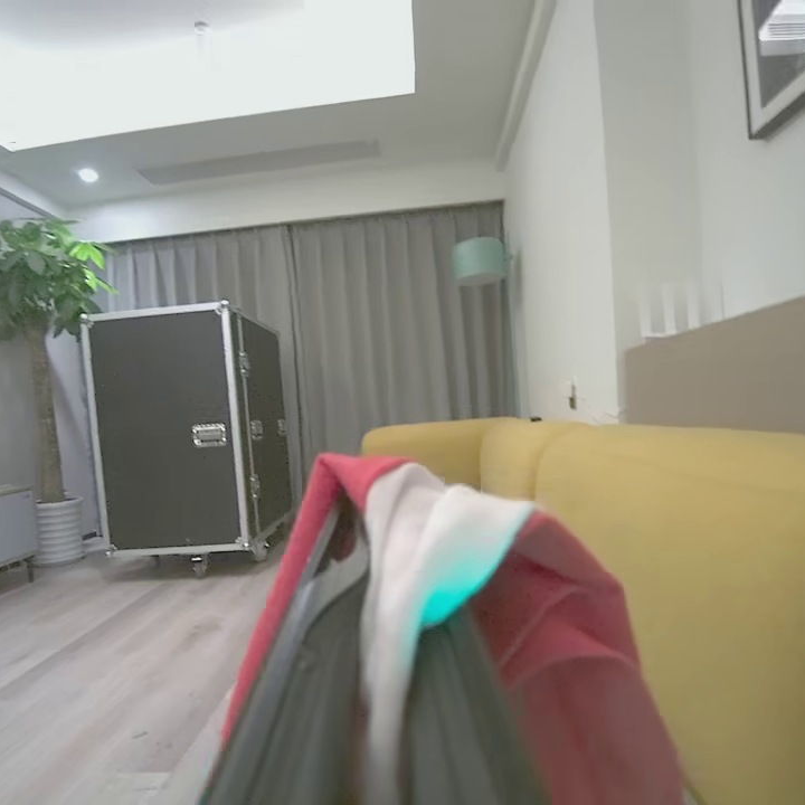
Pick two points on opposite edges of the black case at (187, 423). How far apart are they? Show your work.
Actual span ≈ 116.3 cm
Edges: (176, 307), (201, 558)
Span in the image = √((201 − 176)² + (558 − 307)²) = 252 px
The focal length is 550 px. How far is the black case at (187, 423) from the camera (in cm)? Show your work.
Depth = focal length × actual span ÷ span in the image = 550 × 116.3 ÷ 252 = 253.8 cm
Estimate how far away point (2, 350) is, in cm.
306.2
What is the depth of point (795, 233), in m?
1.21
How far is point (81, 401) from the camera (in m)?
3.62
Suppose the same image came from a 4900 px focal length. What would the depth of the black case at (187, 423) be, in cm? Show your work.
Depth = focal length × actual span ÷ span in the image = 4900 × 116.3 ÷ 252 = 2261.4 cm
